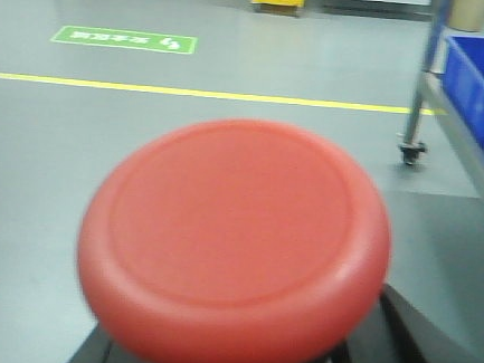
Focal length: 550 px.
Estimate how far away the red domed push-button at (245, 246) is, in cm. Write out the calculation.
Physical size ≈ 4.3 cm
Edges: (77, 262), (390, 234)
Size in the image = √((390 - 77)² + (262 - 234)²) = 314 px
Distance = focal length × physical size / size in the image = 550 × 4.3 / 314 = 7.5 cm
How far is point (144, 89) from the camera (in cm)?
259.3
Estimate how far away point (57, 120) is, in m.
2.280
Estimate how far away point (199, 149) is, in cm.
8.7
